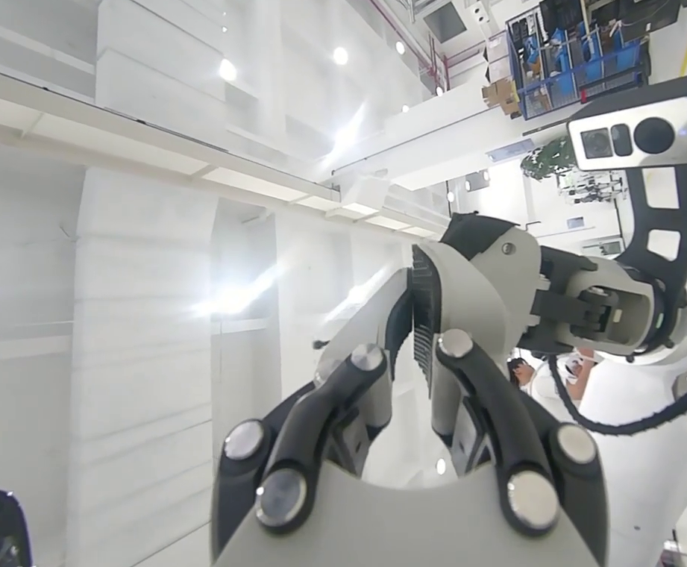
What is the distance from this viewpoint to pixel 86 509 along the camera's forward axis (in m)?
4.26

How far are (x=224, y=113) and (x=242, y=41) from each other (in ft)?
3.95

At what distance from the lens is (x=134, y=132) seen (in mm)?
3851

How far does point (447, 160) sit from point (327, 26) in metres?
3.20

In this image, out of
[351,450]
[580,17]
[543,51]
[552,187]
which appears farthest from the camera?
[552,187]

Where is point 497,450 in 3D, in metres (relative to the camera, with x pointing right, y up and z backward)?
(0.032, -0.034, -0.065)

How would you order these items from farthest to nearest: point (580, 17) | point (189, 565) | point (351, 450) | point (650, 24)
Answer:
point (189, 565), point (580, 17), point (650, 24), point (351, 450)

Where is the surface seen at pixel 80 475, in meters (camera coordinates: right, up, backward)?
(-2.578, -1.940, -4.214)

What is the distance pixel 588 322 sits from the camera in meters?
0.15

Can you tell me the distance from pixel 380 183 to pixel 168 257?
11.294ft

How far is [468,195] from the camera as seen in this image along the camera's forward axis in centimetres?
742.6

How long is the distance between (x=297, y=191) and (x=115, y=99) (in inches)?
81.88

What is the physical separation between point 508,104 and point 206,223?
444.7 cm

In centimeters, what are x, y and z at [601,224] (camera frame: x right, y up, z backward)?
(530.9, 119.9, -579.0)

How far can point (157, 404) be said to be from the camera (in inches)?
178.27

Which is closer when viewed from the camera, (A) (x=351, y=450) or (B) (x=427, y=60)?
(A) (x=351, y=450)

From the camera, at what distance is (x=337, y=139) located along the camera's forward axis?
6003 mm

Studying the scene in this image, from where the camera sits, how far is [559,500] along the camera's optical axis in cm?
6.0

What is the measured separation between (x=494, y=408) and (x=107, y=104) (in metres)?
4.87

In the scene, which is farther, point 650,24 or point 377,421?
point 650,24

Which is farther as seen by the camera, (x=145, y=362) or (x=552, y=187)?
(x=552, y=187)

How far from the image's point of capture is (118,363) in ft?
14.19

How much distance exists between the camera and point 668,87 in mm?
119
